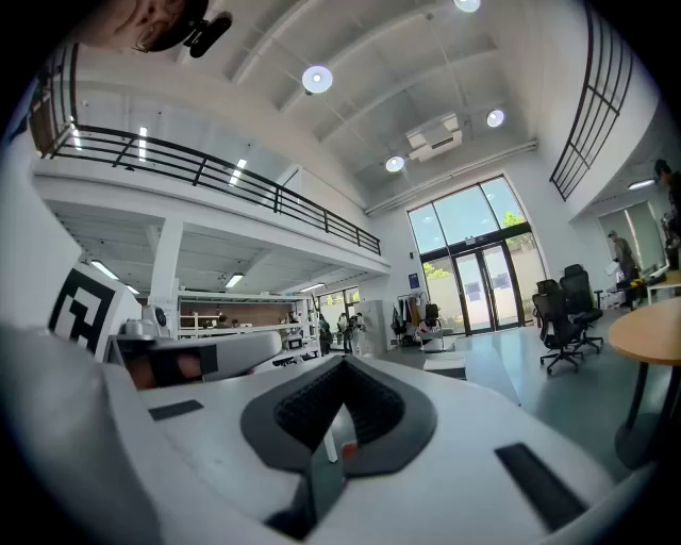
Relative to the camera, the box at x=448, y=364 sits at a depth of 79.9 centimetres.
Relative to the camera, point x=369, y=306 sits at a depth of 529.5 centimetres.
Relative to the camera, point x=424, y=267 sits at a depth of 495.2 centimetres.
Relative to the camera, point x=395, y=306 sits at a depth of 505.8 centimetres.
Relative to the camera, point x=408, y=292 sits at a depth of 488.3 centimetres.
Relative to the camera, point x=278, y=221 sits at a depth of 235.0 centimetres.
